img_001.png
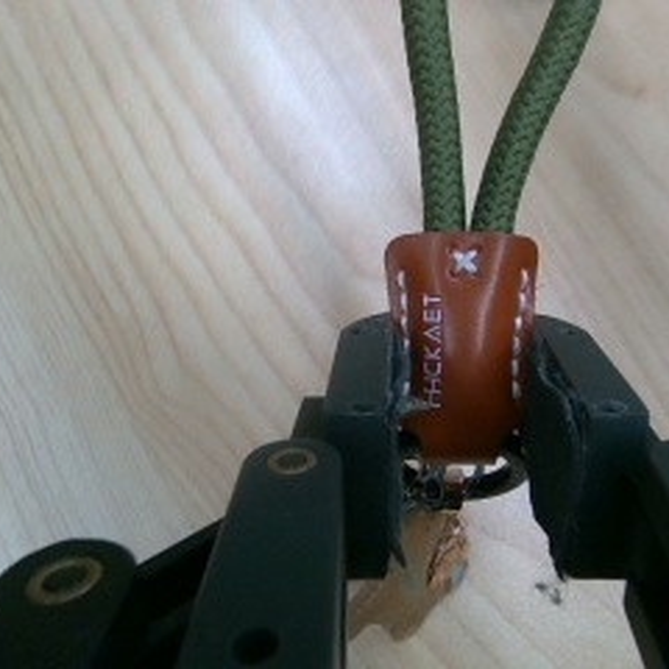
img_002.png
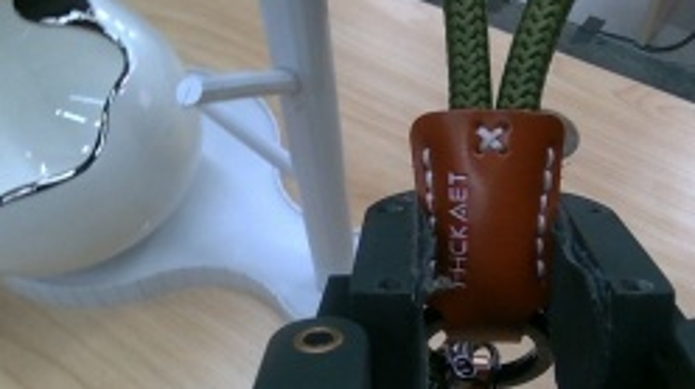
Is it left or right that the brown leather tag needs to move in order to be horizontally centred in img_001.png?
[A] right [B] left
B
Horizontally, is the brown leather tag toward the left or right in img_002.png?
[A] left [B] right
B
